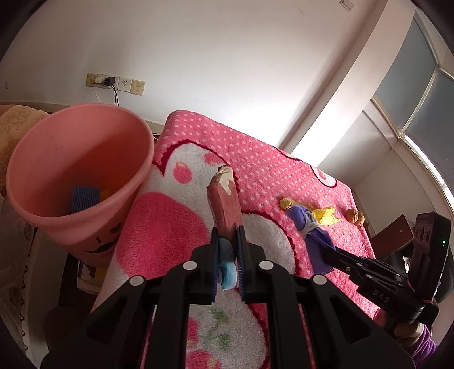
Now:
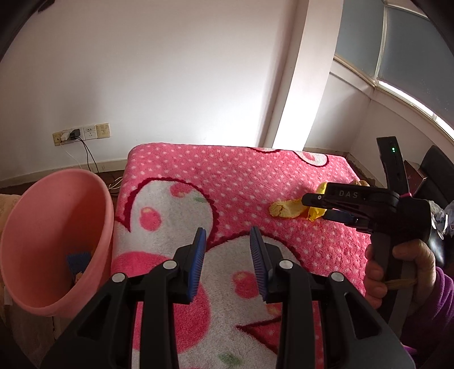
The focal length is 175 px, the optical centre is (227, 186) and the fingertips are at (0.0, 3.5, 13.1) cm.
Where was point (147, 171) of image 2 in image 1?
[188, 134]
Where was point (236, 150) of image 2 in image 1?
[264, 146]
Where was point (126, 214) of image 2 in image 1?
[163, 160]
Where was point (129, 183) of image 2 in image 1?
[171, 137]
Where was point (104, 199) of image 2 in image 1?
[148, 141]
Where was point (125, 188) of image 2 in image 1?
[166, 140]
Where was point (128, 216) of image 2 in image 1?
[165, 163]
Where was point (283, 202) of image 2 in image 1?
[292, 201]
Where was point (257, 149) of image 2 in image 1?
[282, 151]
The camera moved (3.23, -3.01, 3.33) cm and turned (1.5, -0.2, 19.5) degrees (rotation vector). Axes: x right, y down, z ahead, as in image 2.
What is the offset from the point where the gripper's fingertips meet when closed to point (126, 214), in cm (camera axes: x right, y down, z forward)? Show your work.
In image 1: (163, 160)
Lens distortion: too large to triangulate
Estimated depth ≈ 17.9 cm
Right of the camera ≈ -11.9 cm
Down from the camera ≈ 3.2 cm
From the fingertips = (right, down, depth) - fingertips = (-11.9, 3.2, 17.9) - (0.0, 3.5, 13.1) = (-11.9, -0.3, 4.8) cm
Between the fingers? no
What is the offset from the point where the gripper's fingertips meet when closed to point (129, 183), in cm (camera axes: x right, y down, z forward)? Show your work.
In image 1: (171, 137)
Lens distortion: too large to triangulate
Estimated depth ≈ 21.4 cm
Right of the camera ≈ -13.5 cm
Down from the camera ≈ -0.5 cm
From the fingertips = (right, down, depth) - fingertips = (-13.5, -0.5, 21.4) - (0.0, 3.5, 13.1) = (-13.5, -4.0, 8.3) cm
Between the fingers? no
